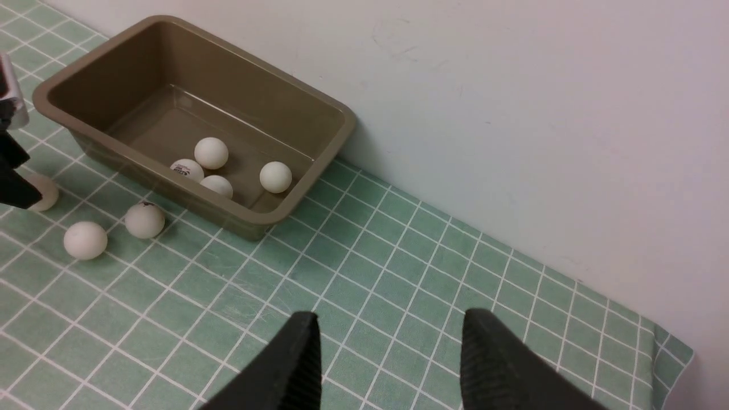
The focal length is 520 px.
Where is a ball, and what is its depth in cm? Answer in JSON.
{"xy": [84, 238], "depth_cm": 51.9}
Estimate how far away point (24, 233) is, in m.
0.544
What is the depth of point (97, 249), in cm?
52.5
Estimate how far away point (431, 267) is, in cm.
66.5
